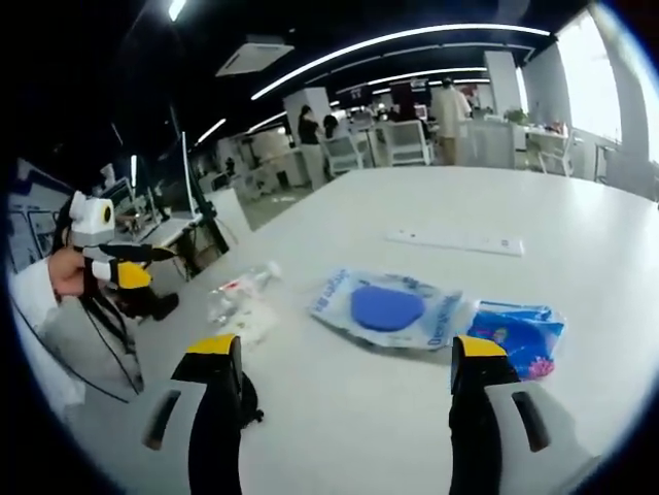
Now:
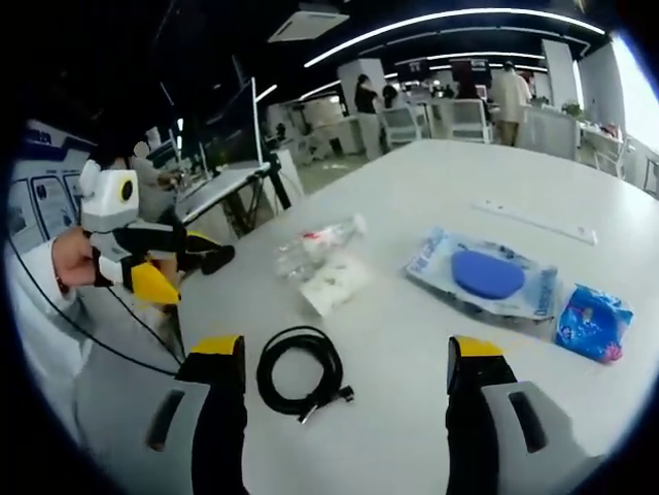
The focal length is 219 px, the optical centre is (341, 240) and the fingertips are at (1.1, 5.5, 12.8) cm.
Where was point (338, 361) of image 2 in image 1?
[253, 391]
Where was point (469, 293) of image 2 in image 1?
[364, 328]
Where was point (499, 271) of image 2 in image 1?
[398, 303]
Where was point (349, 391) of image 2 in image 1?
[260, 413]
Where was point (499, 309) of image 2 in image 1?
[392, 342]
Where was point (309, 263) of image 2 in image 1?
[228, 309]
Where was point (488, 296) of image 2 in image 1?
[384, 329]
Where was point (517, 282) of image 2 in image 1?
[416, 311]
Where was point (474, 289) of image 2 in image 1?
[369, 324]
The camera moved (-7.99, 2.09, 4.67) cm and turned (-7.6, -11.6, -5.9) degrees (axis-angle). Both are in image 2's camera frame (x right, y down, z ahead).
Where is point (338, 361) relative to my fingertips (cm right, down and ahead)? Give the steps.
Match in image 1: (253, 391)
Lens distortion: too large to triangulate
Estimated depth ≈ 20.6 cm
Right of the camera ≈ -0.3 cm
Down from the camera ≈ 12.8 cm
From the fingertips = (right, down, depth) - fingertips = (-0.3, 12.8, 20.6) - (1.1, 5.5, 12.8) = (-1.4, 7.3, 7.8) cm
Between the fingers? no
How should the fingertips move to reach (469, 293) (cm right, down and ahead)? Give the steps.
Match in image 1: (364, 328)
Lens distortion: too large to triangulate
Estimated depth ≈ 22.9 cm
Right of the camera ≈ 15.6 cm
Down from the camera ≈ 6.4 cm
From the fingertips = (right, down, depth) - fingertips = (15.6, 6.4, 22.9) - (1.1, 5.5, 12.8) = (14.5, 0.9, 10.1) cm
Between the fingers? no
